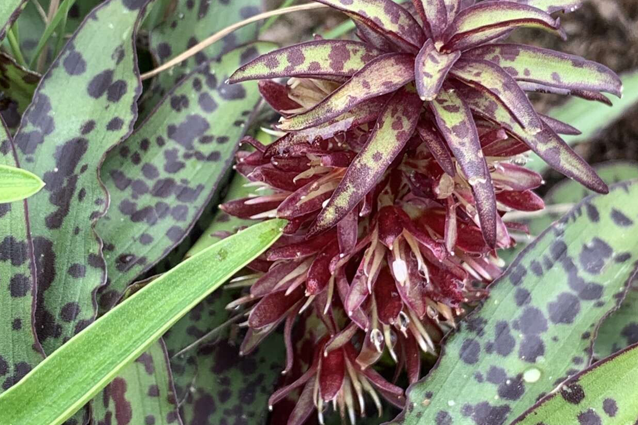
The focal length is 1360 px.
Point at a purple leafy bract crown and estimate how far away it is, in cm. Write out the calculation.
Position in the image: (434, 78)
Edges: (243, 66), (619, 94)
Apparent span = √((619 − 243)² + (94 − 66)²) = 377 px
Actual span ≈ 6.4 cm
Distance = focal length × actual span ÷ apparent span = 1360 × 6.4 ÷ 377 = 23.1 cm
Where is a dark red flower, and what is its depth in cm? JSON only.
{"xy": [399, 170], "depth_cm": 24.8}
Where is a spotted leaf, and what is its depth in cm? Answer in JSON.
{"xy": [69, 236], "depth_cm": 25.9}
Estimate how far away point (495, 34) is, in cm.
23.6
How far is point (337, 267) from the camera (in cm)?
24.6
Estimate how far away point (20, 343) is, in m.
0.243
